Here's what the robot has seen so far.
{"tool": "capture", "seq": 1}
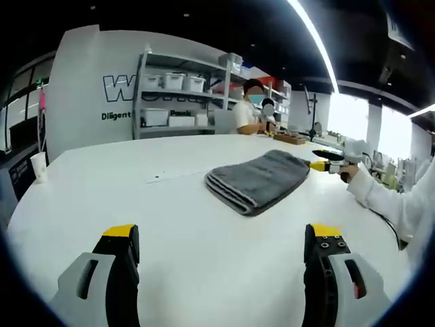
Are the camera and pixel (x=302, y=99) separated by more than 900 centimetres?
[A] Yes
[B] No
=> [B]
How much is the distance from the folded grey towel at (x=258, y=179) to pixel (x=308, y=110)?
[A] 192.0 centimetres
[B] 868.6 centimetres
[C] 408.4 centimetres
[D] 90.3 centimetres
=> [A]
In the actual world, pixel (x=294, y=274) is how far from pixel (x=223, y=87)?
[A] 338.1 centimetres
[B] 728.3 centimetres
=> [A]
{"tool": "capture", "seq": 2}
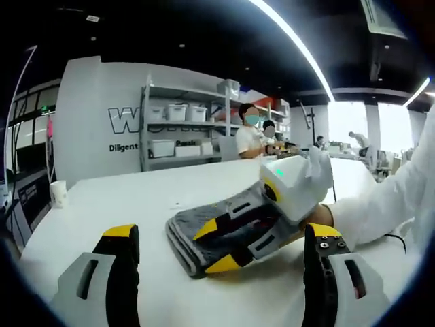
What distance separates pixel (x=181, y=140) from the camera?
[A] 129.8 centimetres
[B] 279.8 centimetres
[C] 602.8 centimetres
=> [B]
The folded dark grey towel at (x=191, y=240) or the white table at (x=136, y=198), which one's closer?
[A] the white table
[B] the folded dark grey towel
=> [B]
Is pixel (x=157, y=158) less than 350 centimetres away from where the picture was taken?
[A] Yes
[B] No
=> [A]
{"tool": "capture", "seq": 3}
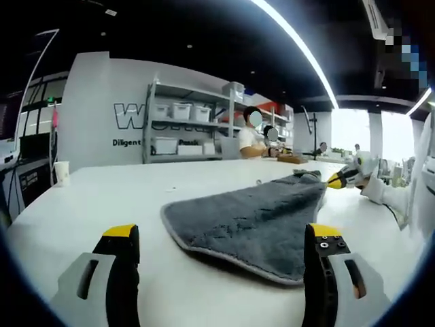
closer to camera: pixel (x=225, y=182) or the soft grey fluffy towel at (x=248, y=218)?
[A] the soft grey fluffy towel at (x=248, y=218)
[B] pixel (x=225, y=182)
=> [A]
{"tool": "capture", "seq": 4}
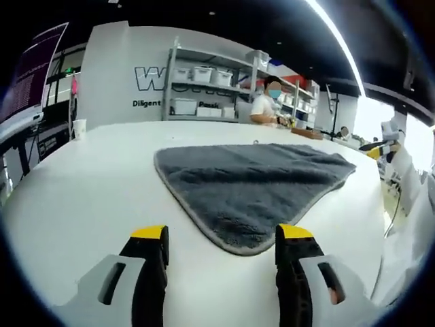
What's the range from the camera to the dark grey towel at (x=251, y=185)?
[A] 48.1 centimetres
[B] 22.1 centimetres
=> [B]
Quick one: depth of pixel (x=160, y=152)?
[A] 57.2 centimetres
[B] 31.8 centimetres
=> [B]
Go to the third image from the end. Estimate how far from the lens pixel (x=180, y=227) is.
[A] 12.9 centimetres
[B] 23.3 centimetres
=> [B]
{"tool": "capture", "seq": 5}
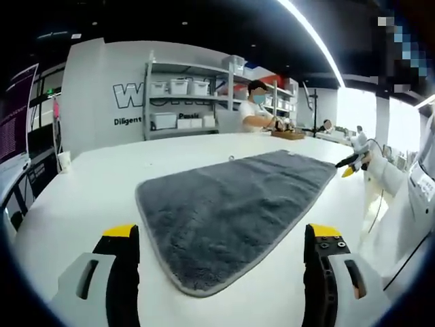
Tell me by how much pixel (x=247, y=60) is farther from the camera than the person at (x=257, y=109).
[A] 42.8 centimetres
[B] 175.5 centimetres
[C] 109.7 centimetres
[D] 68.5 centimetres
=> [B]
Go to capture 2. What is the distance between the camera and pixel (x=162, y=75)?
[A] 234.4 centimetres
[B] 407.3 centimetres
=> [A]
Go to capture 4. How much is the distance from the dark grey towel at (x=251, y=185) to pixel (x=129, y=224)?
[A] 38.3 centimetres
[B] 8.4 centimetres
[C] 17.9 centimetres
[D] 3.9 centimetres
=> [C]
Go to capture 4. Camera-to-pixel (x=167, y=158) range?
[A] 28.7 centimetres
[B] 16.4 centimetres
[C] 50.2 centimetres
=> [A]
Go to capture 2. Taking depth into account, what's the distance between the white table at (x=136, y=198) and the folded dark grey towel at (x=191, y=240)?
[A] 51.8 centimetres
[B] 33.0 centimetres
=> [B]
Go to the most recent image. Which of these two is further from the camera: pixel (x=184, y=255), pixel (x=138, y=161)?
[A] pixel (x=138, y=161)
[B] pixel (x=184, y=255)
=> [A]
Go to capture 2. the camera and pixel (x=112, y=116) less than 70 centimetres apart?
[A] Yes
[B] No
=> [B]
